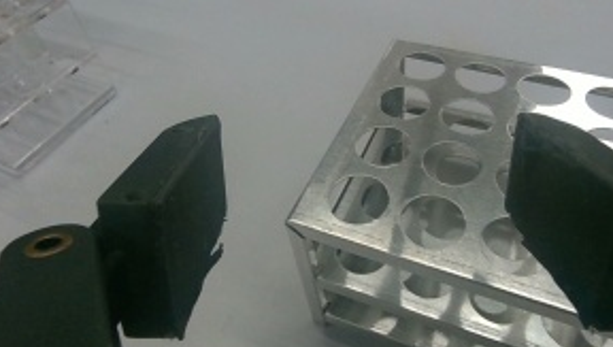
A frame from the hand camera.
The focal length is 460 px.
**Estimate the distance between the camera and the spot at [64, 62]. Give it in meters. Number only.**
0.290

**Estimate the distance between the camera and the spot at [441, 345]. Give it in meters. Number only.**
0.172

**Estimate the distance between the camera and the spot at [196, 186]. Give it in meters. Number only.**
0.086

**Estimate the distance between the camera and the spot at [435, 9]. Give it in meters. Number only.**
0.340

